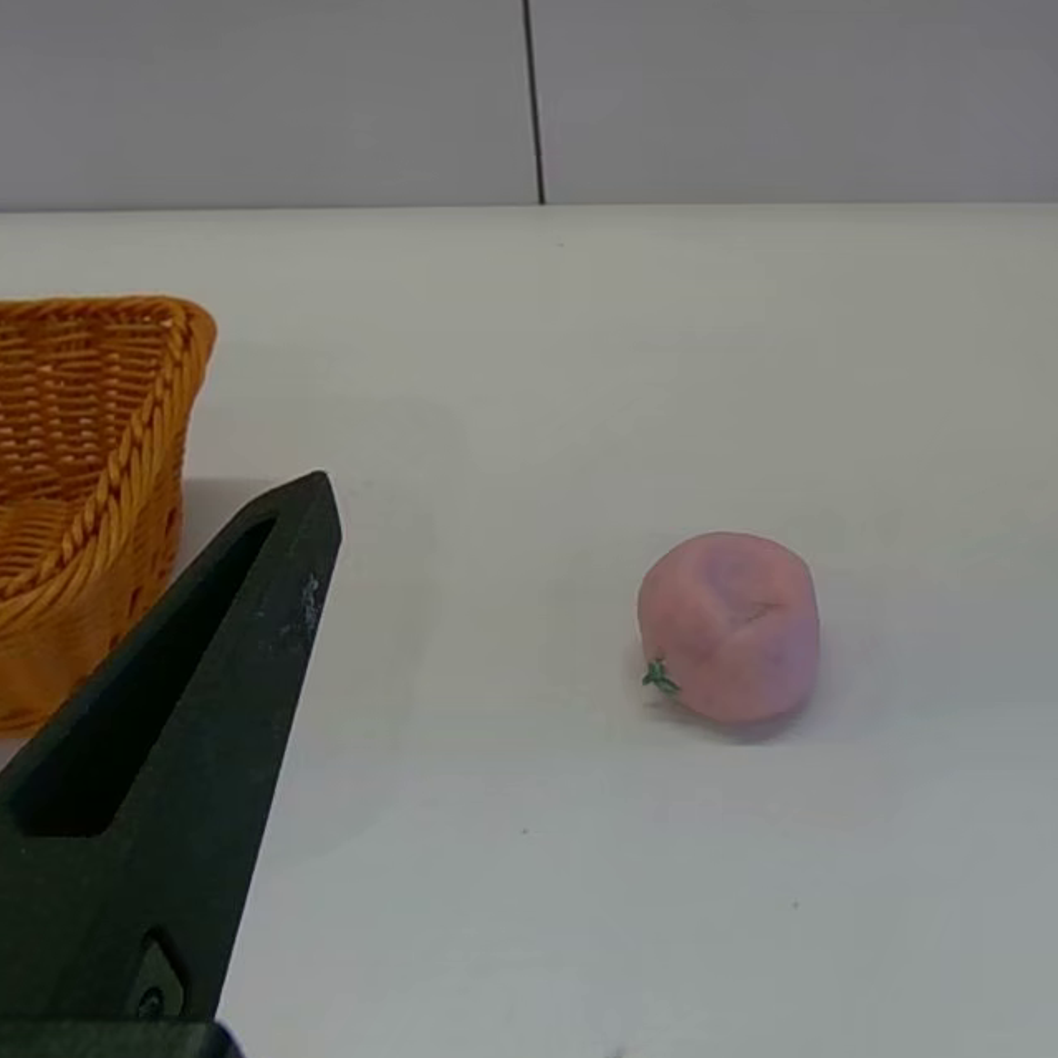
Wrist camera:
### Which half of a mirrored copy of this photo contains the peach, left or right?
1: left 2: right
1

### If a crop mistakenly cut the peach out of the photo, which half was kept, left or right?
1: left 2: right
1

